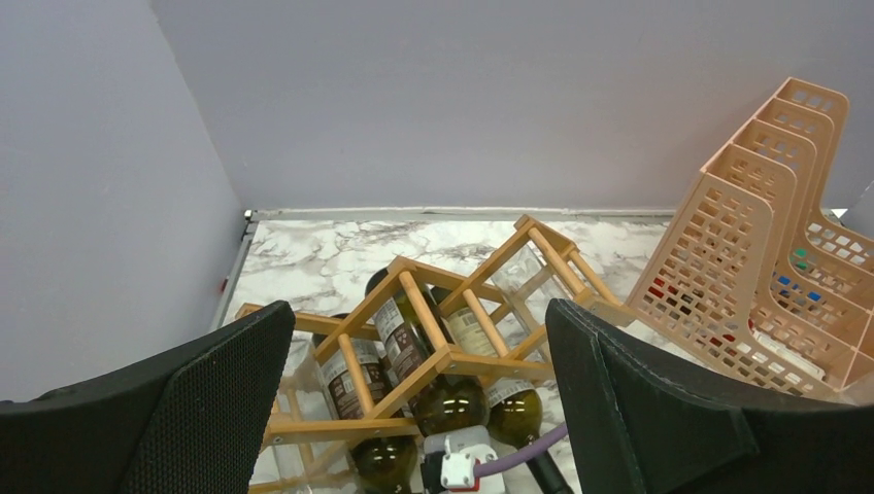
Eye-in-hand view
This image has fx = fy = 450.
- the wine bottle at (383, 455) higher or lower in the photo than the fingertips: Lower
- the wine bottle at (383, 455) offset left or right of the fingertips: Left 2.0in
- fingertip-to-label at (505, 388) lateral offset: Right 3.1in
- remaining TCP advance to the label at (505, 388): 4.7in
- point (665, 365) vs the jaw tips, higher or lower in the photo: Lower
